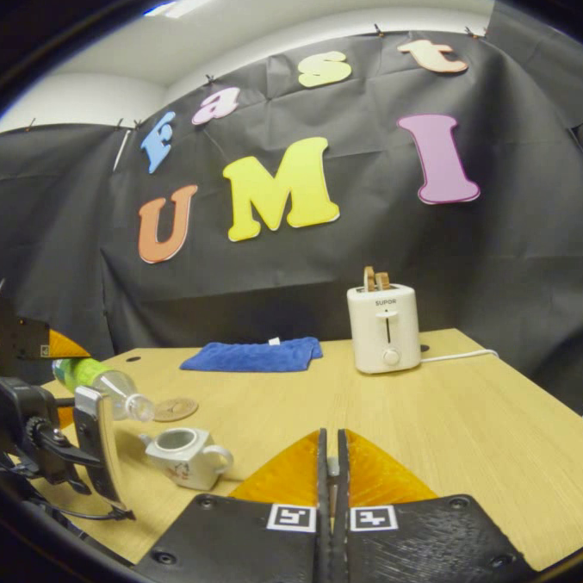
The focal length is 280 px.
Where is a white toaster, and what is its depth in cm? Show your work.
Position in the image: (381, 309)
Endpoints: (352, 331), (418, 325)
Size in the image = sqrt((418 - 352)**2 + (331 - 325)**2) = 66 px
Real size ~ 12.3 cm
Depth = focal length * real size / size in the image = 280 * 12.3 / 66 = 52.2 cm
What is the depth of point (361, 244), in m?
0.726
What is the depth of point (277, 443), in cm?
31.8
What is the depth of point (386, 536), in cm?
5.7
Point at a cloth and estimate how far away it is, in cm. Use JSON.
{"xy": [240, 358], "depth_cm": 68.0}
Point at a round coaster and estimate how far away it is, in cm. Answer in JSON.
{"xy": [175, 408], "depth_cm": 42.3}
